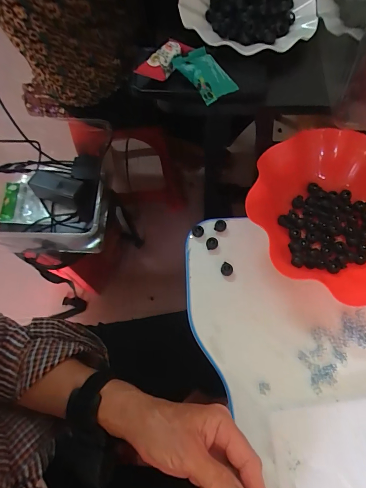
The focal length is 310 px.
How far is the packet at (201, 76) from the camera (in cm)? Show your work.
Opposite edges: (175, 56), (215, 101)
Actual size ~ 7.0 cm
Apparent size = sqrt((215 - 175)**2 + (101 - 56)**2) = 60 px
Depth = focal length * actual size / apparent size = 310 * 7.0 / 60 = 36.2 cm
